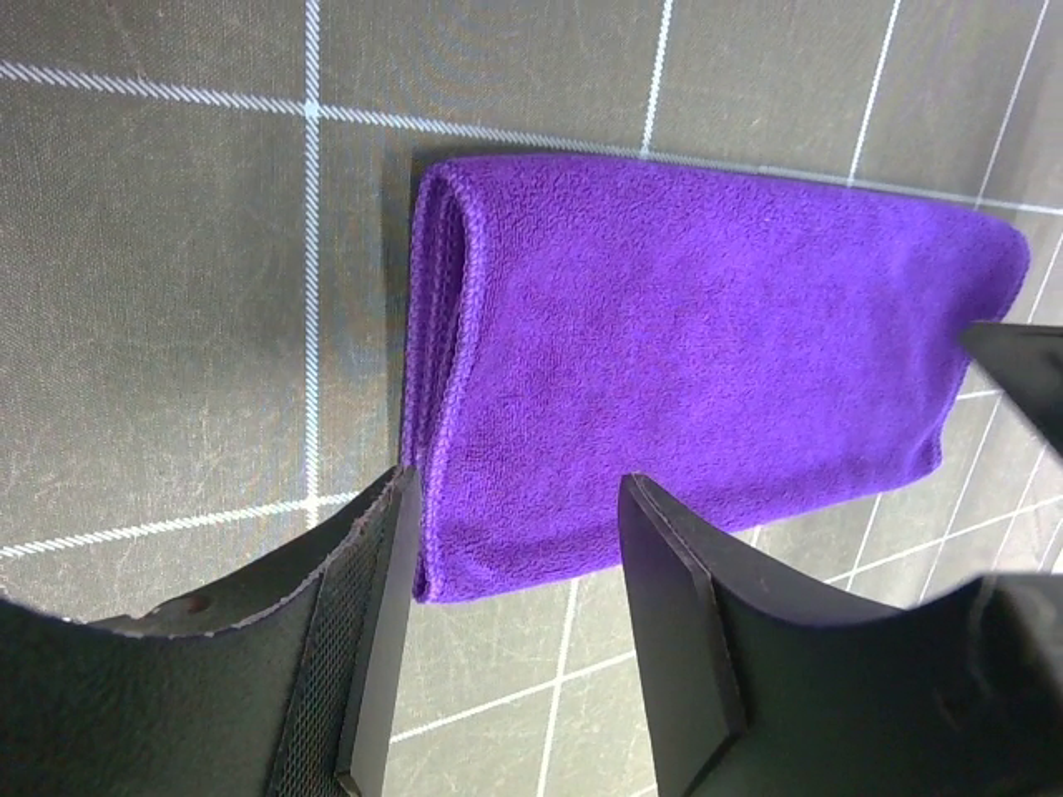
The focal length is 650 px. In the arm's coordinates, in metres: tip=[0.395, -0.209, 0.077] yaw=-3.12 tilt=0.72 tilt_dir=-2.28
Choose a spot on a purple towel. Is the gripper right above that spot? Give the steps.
Purple towel: at (736, 339)
Where the gripper would land: (440, 418)
Offset right in the image ≈ 0.118 m
Offset up in the image ≈ 0.006 m
Image right, in the arm's axes = (cos(yaw), sin(yaw)) = (cos(-3.12), sin(-3.12)) = (-1.000, -0.022)
Image up, in the arm's axes = (-sin(yaw), cos(yaw)) = (0.022, -1.000)
Move = offset right × image right + offset up × image up = 0.118 × (-1.000, -0.022) + 0.006 × (0.022, -1.000) = (-0.118, -0.009) m
Target = tip + move = (0.395, -0.209) + (-0.118, -0.009) = (0.277, -0.218) m
Length of the move = √((-0.118)² + (-0.009)²) = 0.118 m
Lined up (within 0.02 m)? 0.118 ≥ 0.02, so no
